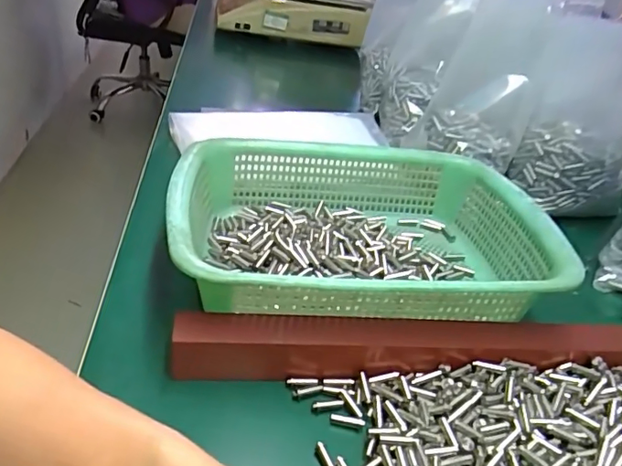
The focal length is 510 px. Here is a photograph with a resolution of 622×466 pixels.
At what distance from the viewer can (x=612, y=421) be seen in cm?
34.0

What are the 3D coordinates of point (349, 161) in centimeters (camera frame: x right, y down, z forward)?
(3.8, -7.1, 50.6)

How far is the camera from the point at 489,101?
1.918 ft

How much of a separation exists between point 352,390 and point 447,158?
0.900 ft

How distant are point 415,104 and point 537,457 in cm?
49.8

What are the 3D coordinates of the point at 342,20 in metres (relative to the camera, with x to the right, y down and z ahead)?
(0.065, -0.438, 1.057)

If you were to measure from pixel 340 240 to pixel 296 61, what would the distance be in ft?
2.534

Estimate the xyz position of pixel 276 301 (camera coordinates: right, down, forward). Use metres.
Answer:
(-0.027, 0.054, 0.398)

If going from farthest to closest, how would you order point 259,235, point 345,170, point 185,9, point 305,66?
point 185,9 > point 305,66 > point 345,170 > point 259,235

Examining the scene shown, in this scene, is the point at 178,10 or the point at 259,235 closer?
the point at 259,235

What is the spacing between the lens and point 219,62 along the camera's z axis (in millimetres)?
1116

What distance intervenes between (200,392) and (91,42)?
2246 mm

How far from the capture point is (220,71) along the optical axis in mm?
1138

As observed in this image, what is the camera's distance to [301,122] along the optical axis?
27.46 inches

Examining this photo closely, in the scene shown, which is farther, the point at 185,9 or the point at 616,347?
the point at 185,9

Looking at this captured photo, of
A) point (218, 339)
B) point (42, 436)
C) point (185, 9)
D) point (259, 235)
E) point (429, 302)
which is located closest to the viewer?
point (42, 436)

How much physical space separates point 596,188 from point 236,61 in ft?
2.545

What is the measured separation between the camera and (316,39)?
1.087 meters

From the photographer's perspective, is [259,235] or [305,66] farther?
[305,66]

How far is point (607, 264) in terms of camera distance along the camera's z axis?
515mm

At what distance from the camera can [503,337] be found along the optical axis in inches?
14.30

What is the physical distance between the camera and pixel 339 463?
0.975 feet

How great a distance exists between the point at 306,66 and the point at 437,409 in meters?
0.926
